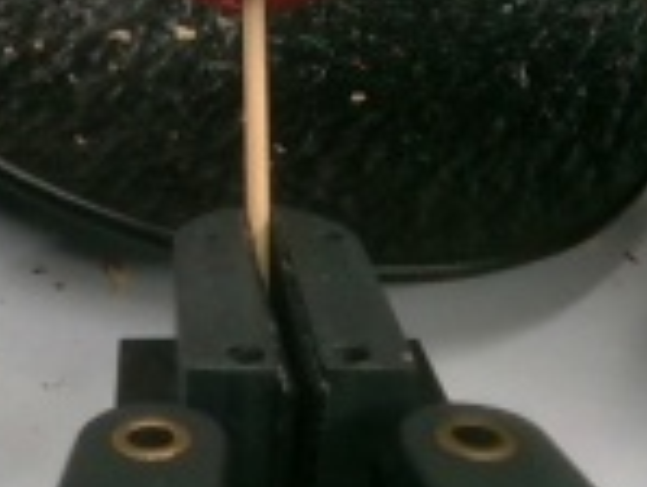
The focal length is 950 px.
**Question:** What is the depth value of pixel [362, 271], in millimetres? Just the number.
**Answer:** 94

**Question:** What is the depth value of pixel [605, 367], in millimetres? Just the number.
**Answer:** 195

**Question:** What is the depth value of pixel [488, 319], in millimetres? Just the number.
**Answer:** 192

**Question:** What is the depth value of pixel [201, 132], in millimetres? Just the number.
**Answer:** 181

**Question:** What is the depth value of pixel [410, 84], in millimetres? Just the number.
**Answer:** 216

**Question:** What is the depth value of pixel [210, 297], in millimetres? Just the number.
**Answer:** 89

